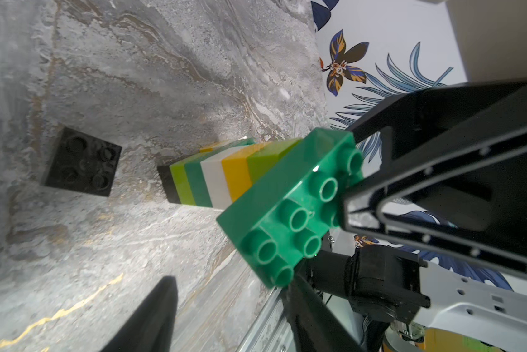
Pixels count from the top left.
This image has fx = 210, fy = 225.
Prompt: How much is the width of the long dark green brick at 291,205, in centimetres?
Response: Something like 3.6 centimetres.

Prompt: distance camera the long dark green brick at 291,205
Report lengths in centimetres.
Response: Looks like 7.9 centimetres.

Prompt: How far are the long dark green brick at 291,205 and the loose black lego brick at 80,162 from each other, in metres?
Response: Best guess: 0.117 metres.

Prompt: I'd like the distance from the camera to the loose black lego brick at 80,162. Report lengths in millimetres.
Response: I'd estimate 119 millimetres.

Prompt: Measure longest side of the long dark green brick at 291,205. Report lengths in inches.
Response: 2.5 inches or so.

